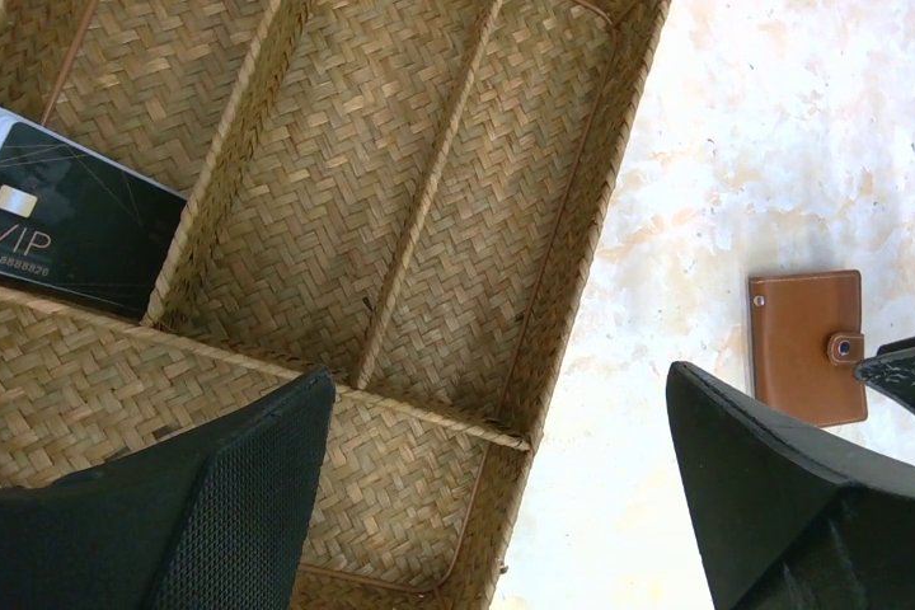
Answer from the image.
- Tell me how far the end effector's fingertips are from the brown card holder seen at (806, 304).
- 291 mm
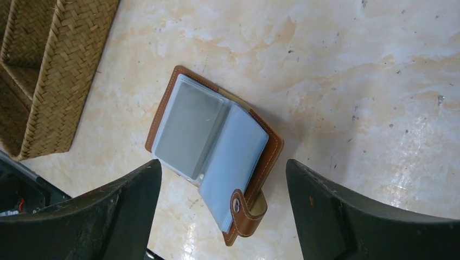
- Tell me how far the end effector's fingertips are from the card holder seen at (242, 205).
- 28 mm
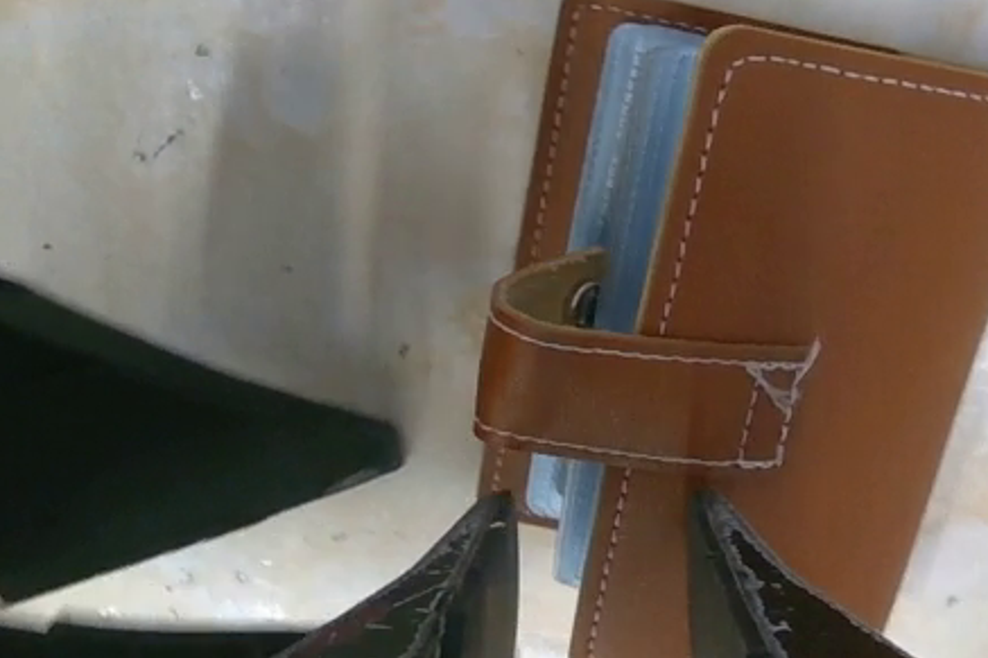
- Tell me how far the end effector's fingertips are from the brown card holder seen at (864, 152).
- 65 mm
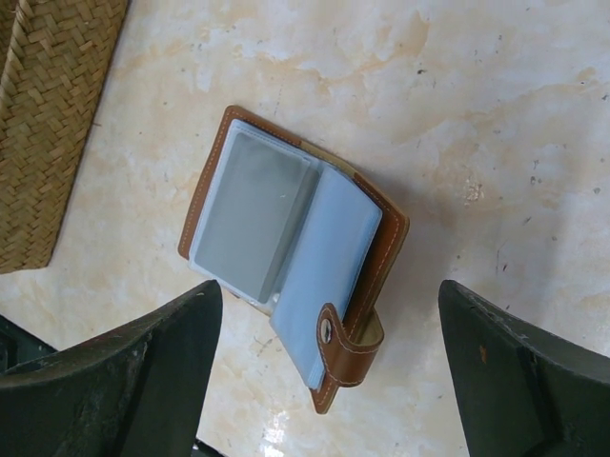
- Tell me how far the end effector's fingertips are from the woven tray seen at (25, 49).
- 247 mm
